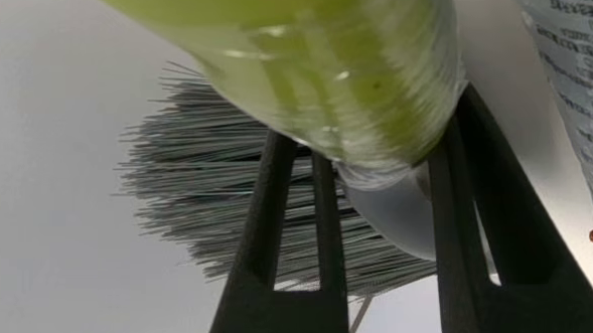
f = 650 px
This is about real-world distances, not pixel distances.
[INFO] dist point <27, 238> to point <0, 35>: 7.9cm
[INFO] point <4, 23> vs point <413, 329> nearer: Point <4, 23>
[INFO] point <67, 94> z-depth: 22.8cm
[INFO] estimated depth of point <34, 181>: 23.6cm
[INFO] sensor-to-point <27, 238> distance: 24.8cm
[INFO] point <34, 181> to point <4, 23> dist: 5.9cm
[INFO] depth at point <0, 35>: 20.7cm
[INFO] camera depth of point <6, 181>: 23.0cm
